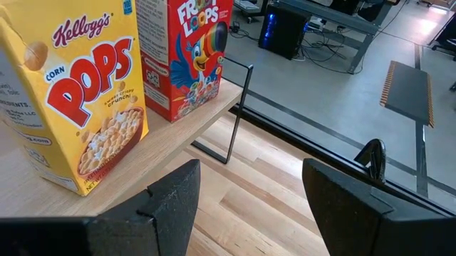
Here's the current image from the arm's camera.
Judged by distance to the camera, the red box seen at [186, 49] versus the yellow box seen at [79, 107] is farther.
Compared with the yellow box seen at [79, 107], the jaws are further to the right in the image.
Since the red box seen at [186, 49] won't move, the yellow box seen at [79, 107] must go to the right in the image to meet it.
